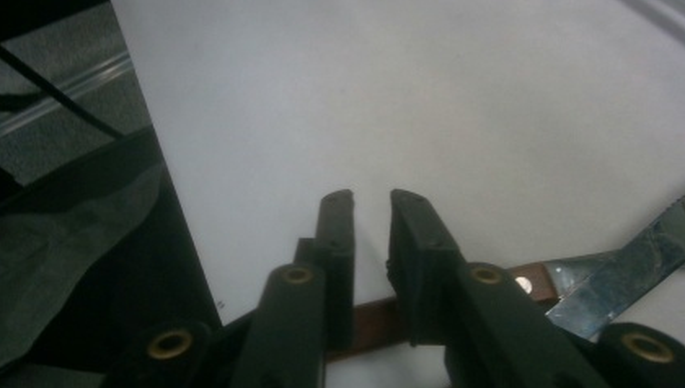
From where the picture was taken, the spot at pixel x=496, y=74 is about 15.9 cm away.
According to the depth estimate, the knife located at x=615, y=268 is 11.5 cm from the camera.
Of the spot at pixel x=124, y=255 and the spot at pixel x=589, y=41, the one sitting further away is the spot at pixel x=124, y=255.
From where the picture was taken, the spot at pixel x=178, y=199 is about 15.3 cm away.
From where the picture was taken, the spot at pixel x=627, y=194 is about 13.0 cm away.
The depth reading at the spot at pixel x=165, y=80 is 18.3 cm.
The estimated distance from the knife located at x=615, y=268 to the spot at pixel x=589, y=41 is 10.6 cm.
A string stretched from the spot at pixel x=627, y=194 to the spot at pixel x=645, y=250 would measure 2.3 cm.
